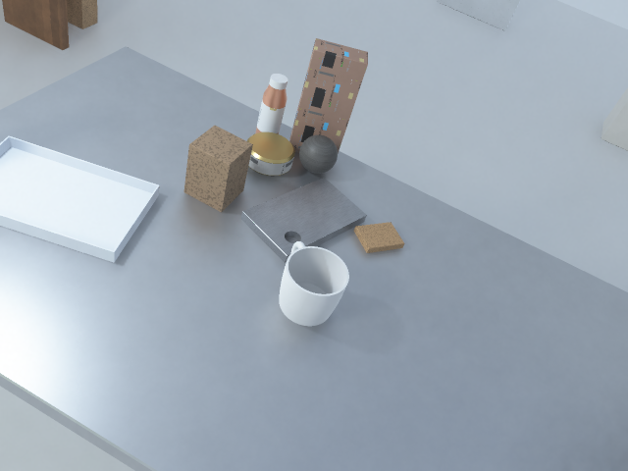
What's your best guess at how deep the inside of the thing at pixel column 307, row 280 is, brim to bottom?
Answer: 6.8 centimeters
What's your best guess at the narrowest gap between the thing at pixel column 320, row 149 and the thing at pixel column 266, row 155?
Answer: 0.8 centimeters
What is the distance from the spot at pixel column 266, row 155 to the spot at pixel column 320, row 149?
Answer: 9.1 centimeters
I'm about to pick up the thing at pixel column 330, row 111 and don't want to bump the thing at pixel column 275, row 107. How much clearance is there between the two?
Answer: 2.2 centimeters
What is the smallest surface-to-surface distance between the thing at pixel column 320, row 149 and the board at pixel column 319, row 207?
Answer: 1.1 centimeters
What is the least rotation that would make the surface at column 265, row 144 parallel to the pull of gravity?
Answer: 90 deg
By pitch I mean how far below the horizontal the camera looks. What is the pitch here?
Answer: 43 deg
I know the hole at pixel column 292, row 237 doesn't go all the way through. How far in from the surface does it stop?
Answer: 1.2 centimeters
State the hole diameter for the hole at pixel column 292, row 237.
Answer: 2.6 centimeters
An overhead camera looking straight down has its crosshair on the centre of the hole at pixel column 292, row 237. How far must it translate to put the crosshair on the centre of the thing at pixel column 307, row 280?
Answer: 11.3 centimeters
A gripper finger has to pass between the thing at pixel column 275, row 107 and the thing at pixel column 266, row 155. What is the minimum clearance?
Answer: 1.7 centimeters
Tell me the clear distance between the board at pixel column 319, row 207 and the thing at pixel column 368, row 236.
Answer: 0.6 centimeters
